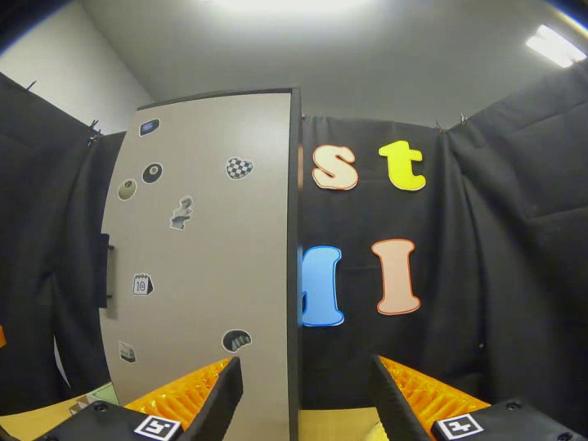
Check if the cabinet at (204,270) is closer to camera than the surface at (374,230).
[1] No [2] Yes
[2] Yes
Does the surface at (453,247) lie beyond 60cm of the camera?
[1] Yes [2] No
[1] Yes
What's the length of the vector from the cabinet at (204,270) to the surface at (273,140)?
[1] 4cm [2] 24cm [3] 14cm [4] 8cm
[2] 24cm
